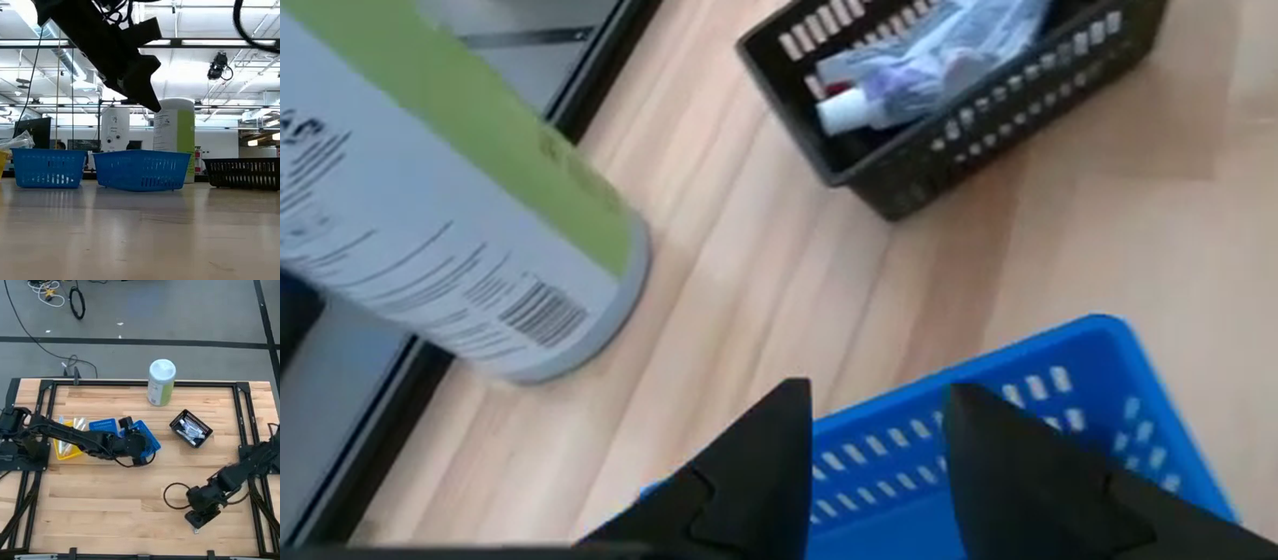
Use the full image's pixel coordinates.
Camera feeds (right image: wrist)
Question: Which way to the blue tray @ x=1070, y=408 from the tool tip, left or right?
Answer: right

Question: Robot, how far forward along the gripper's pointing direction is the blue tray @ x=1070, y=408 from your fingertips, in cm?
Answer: 8.8 cm

